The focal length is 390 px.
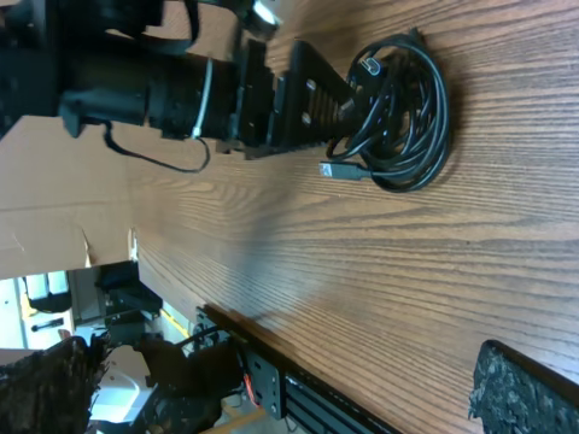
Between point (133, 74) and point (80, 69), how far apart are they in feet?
0.10

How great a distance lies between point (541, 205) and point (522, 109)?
0.06 meters

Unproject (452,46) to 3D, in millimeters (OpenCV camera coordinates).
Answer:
(112, -117, 265)

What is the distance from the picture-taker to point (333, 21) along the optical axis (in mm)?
350

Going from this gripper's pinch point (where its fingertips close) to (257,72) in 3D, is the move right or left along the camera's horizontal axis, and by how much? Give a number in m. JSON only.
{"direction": "left", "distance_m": 0.021}

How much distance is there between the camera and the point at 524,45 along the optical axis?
229 mm

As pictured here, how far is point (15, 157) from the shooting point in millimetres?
820

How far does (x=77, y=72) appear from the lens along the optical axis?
0.23 meters

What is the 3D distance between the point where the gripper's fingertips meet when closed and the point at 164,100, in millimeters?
206

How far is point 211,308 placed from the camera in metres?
0.64

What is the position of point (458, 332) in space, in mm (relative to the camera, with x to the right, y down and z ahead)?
(125, 85, 288)

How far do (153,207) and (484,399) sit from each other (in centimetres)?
81.3

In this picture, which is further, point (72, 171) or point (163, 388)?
point (72, 171)

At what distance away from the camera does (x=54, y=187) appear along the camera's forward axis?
0.87m

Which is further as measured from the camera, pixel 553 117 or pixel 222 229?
pixel 222 229

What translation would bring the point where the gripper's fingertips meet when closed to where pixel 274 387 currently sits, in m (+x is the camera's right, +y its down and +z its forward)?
(-0.018, 0.167, 0.367)

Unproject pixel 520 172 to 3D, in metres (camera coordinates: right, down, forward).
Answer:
(0.143, -0.027, 0.240)

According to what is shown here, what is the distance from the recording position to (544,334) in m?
0.24

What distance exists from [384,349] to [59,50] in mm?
328

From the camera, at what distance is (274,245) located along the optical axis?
18.55 inches

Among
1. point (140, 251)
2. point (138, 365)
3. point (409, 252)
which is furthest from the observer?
point (140, 251)

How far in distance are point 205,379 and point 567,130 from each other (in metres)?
0.45

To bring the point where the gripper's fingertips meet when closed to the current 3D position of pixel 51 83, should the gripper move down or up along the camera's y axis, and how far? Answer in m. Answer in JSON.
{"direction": "up", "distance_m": 0.108}

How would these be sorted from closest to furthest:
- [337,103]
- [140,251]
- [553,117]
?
1. [553,117]
2. [337,103]
3. [140,251]

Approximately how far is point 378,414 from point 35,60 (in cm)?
38.0

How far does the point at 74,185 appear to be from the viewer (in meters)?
0.90

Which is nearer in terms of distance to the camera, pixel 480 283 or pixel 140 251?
pixel 480 283
